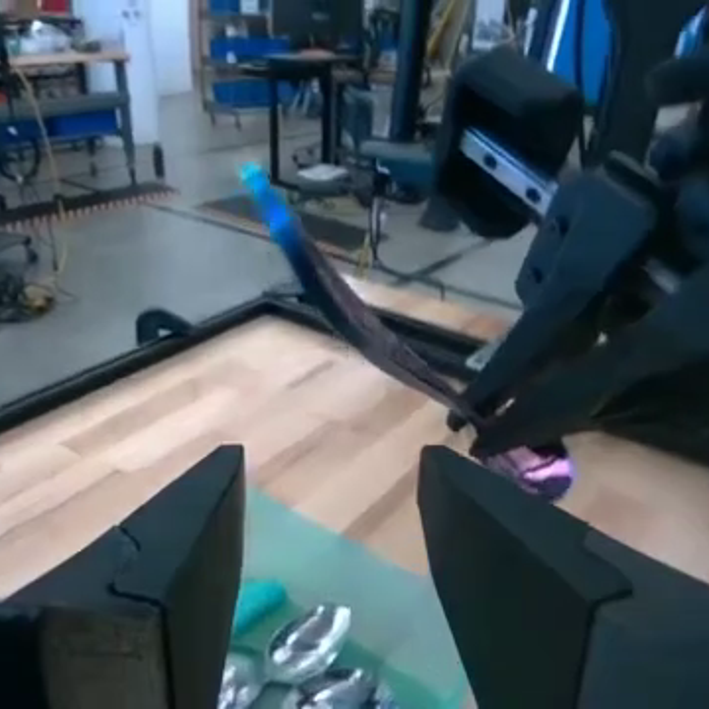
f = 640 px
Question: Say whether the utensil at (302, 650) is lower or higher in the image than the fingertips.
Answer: lower

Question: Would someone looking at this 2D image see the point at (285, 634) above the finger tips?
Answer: no

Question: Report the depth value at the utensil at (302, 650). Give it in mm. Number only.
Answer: 367

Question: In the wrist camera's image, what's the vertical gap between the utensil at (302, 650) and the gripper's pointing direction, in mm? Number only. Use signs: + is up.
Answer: -227

